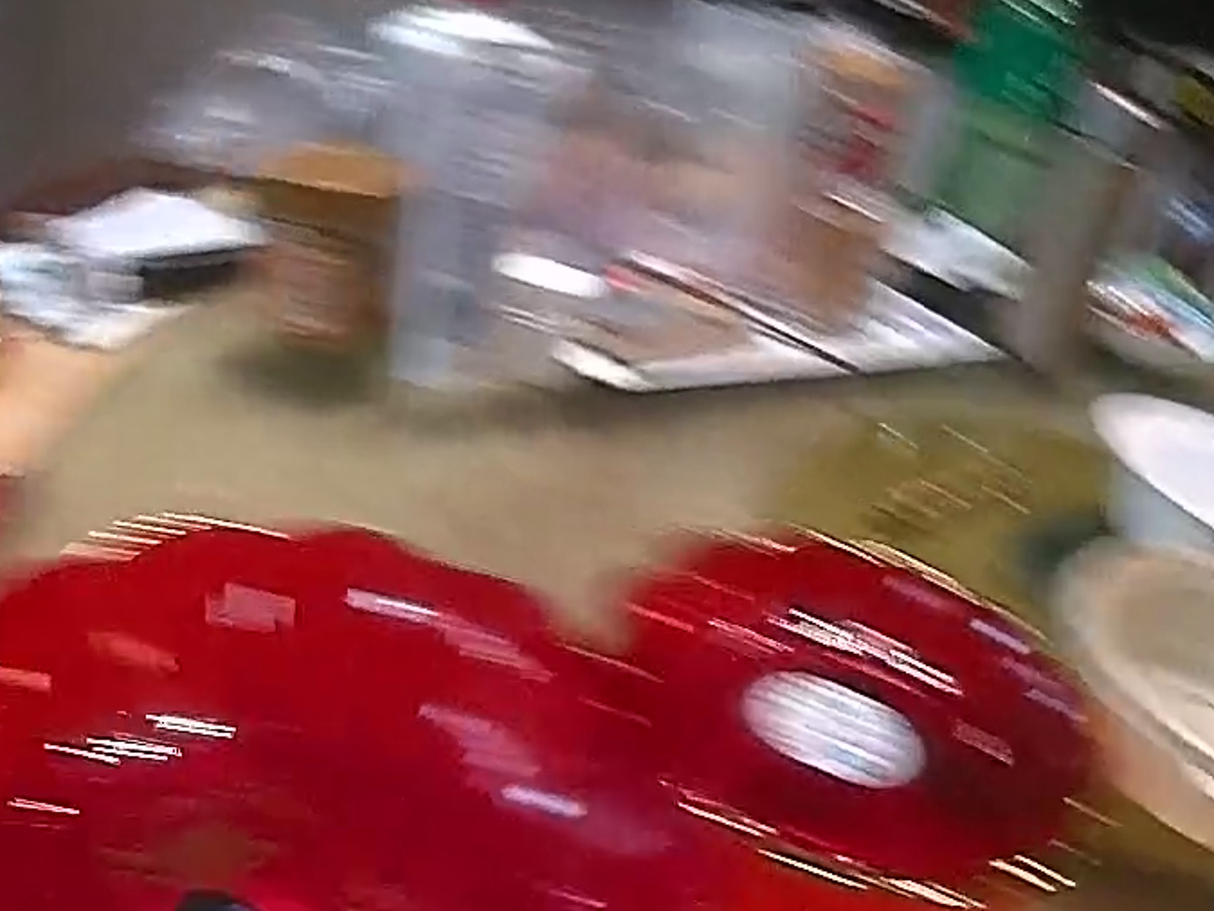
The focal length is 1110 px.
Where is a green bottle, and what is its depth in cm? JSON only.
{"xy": [1014, 71], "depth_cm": 91.7}
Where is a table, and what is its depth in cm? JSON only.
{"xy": [512, 463], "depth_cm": 49.0}
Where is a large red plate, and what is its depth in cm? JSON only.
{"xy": [249, 798], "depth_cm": 26.2}
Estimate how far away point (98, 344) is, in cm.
48.1
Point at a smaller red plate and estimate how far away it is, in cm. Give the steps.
Location: (858, 724)
Endpoints: (623, 645), (1089, 766)
Span in pixels = √((1089 - 623)² + (766 - 645)²) = 481 px
Physical span ≈ 14.8 cm
Depth = focal length · physical span / span in pixels = 1110 · 14.8 / 481 = 34.2 cm
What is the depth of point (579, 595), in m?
0.42
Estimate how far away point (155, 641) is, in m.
0.26
